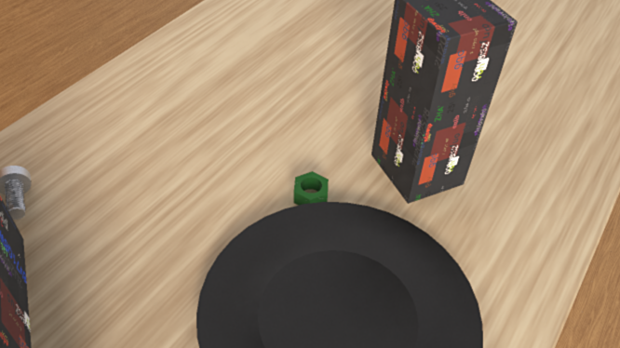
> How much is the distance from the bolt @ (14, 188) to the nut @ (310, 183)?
27.7 cm or so.
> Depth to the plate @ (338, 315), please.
That's 47.2 cm.
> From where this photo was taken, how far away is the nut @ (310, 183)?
Approximately 56.6 cm.
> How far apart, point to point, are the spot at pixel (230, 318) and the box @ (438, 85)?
About 24.7 cm, straight-line.
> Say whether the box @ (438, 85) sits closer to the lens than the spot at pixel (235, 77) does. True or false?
True.
